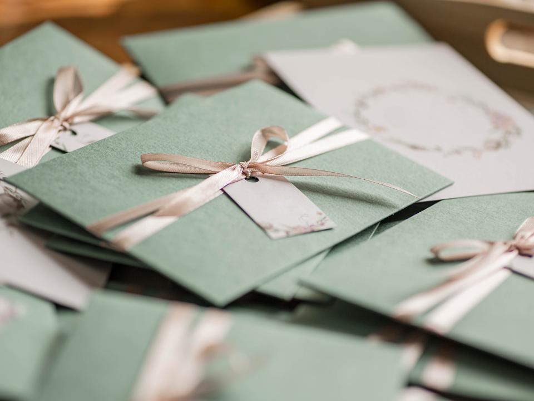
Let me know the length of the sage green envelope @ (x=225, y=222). Roughly 0.190m.
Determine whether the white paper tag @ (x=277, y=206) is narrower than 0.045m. Yes.
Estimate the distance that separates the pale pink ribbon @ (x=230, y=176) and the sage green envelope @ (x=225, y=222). Roughly 0.026m.
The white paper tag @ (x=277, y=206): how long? Roughly 0.049m.
